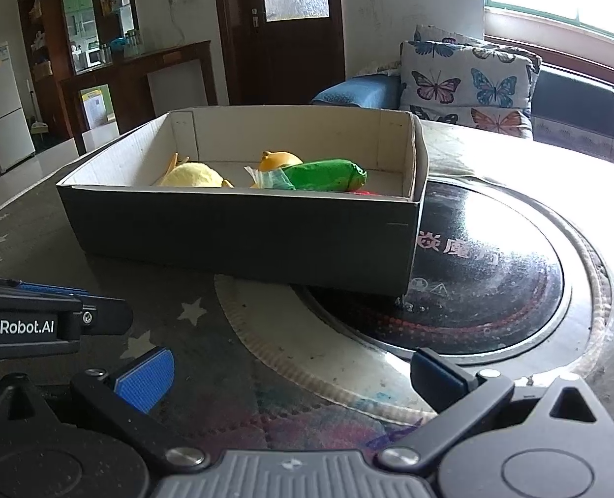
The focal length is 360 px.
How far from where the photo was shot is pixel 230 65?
2.195 m

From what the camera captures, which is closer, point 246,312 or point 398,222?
point 398,222

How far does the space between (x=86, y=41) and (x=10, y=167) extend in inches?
64.29

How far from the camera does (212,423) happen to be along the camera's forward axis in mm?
161

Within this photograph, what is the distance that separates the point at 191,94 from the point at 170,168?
2.394 metres

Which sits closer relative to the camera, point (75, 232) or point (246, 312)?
point (246, 312)

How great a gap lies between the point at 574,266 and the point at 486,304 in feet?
0.348

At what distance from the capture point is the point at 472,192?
1.131ft

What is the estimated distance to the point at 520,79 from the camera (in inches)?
47.60

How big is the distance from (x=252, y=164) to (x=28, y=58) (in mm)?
4605

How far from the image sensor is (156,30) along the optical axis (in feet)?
7.230

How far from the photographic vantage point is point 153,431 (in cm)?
6.1

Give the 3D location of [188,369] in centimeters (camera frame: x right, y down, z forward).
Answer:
(-6.6, 6.7, 19.0)

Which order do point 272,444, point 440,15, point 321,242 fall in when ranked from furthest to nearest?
point 440,15 → point 321,242 → point 272,444

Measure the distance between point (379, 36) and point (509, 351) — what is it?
192.3 cm

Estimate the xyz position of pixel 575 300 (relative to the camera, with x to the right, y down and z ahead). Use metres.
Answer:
(0.196, 0.036, 0.212)

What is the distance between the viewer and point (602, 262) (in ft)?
0.781

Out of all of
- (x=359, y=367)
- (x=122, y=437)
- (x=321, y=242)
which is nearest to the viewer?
(x=122, y=437)

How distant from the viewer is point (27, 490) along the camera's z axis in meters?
0.035

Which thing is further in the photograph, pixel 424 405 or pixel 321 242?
pixel 321 242

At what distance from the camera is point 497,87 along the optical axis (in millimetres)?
1254

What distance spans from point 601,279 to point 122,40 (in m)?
3.024

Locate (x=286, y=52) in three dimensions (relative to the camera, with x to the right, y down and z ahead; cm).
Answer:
(-12.4, -128.5, 214.7)
